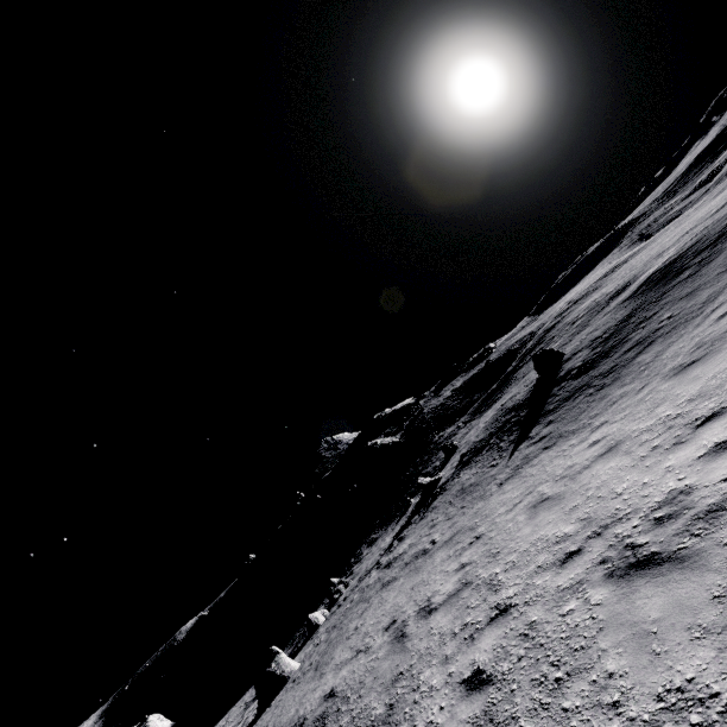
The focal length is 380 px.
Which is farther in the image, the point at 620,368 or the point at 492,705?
the point at 620,368

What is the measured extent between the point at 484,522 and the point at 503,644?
5606 millimetres

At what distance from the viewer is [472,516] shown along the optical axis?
1155 cm

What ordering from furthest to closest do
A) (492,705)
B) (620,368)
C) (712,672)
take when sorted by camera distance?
1. (620,368)
2. (492,705)
3. (712,672)

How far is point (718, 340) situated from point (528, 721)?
26.1 ft

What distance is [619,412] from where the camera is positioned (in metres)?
9.00

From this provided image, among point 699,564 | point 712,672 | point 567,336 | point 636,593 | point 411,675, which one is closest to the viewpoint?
point 712,672

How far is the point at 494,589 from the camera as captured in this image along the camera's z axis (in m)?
6.26

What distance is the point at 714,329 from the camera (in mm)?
8222

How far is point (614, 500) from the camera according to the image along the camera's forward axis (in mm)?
5557

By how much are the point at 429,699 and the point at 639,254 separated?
3143 cm

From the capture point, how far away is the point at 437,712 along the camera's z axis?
4771 millimetres

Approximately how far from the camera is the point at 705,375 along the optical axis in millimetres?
6734

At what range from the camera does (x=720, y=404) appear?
5.48 m

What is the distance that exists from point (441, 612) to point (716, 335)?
7.99 metres

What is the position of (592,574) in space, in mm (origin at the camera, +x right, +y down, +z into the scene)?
(2732, 2509, 4517)

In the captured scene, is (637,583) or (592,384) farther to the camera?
(592,384)

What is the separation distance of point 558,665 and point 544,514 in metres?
3.81

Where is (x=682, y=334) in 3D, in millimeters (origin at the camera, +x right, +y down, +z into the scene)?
(8420, -761, 9860)

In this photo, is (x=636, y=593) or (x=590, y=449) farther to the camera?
(x=590, y=449)

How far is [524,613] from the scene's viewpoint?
4.98m

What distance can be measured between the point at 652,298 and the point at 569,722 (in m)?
16.1

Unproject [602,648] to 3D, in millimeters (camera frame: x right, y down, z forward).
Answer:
(2189, 2590, 3465)
